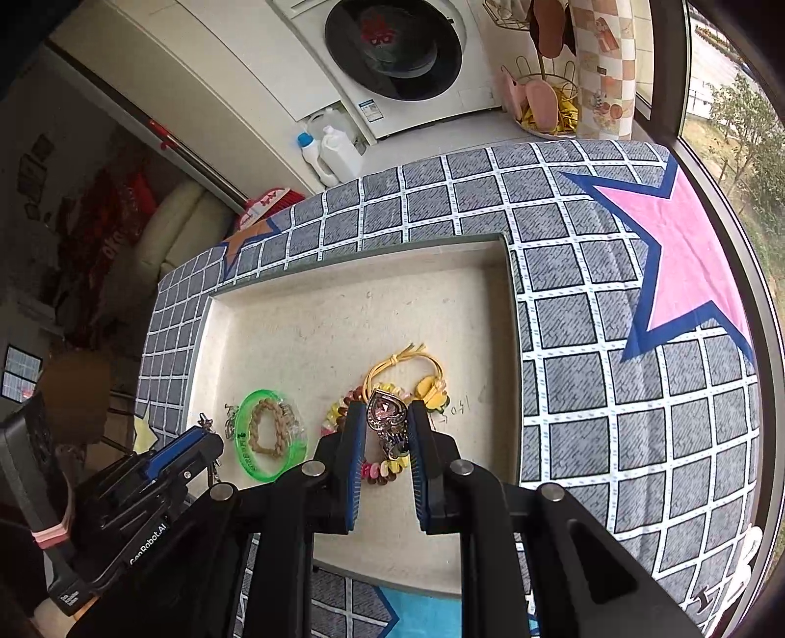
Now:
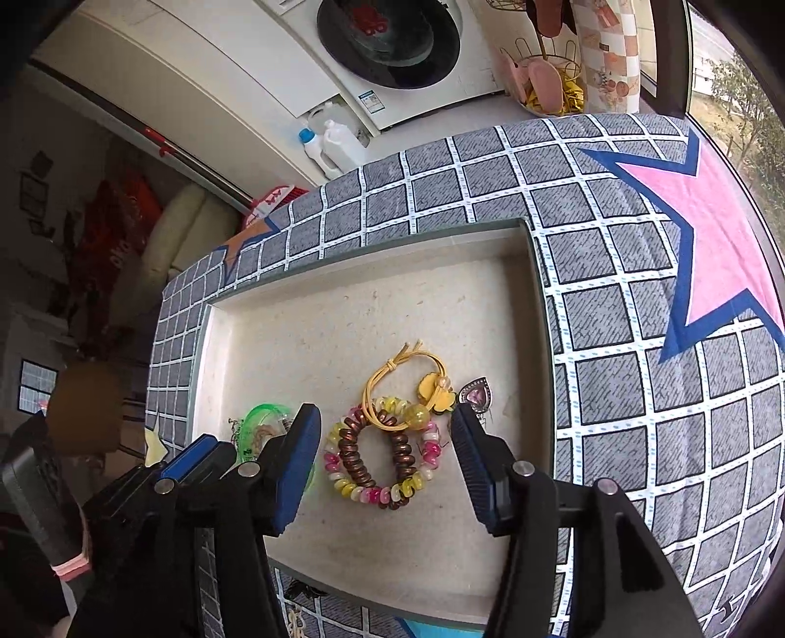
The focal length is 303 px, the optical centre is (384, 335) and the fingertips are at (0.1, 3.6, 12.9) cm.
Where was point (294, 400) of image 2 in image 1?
[290, 386]
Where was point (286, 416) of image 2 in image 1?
[283, 401]
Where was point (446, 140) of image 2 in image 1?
[440, 158]
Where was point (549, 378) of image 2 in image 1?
[518, 372]
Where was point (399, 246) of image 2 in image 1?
[392, 252]
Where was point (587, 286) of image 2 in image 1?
[557, 294]
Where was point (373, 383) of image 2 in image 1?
[373, 374]
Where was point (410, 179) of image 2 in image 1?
[405, 193]
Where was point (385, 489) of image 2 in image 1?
[375, 464]
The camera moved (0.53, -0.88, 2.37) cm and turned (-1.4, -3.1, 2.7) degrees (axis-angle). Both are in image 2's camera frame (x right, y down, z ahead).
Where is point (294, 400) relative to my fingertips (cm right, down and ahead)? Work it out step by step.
Same point in image 1: (290, 386)
Lens distortion: small
With the camera's turn undone = (290, 386) rotated by (1.4, 3.1, -2.7) degrees = (310, 382)
Shift in y = 382 − 400 = -18 px
Pixels from centre = 382 − 335 = 47 px
Depth = (focal length × move down − pixels from centre × move ahead) / shift = (303 × (-0.88) − 47 × 2.37) / (-18) = (-266.64 − 111.39) / (-18) = -378.03 / (-18) = 21.0 cm
Right of the camera ≈ -6.6 cm
Down from the camera ≈ 4.7 cm
From the fingertips = (right, down, depth) − fingertips = (-6.6, 4.7, 21.0) − (0.1, 3.6, 12.9) = (-6.7, 1.1, 8.1) cm
Between the fingers? no
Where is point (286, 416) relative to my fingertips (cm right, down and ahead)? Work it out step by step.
Same point in image 1: (283, 401)
Lens distortion: too large to triangulate
Estimated depth ≈ 20.0 cm
Right of the camera ≈ -6.9 cm
Down from the camera ≈ 5.7 cm
From the fingertips = (right, down, depth) − fingertips = (-6.9, 5.7, 20.0) − (0.1, 3.6, 12.9) = (-7.0, 2.1, 7.1) cm
Between the fingers? no
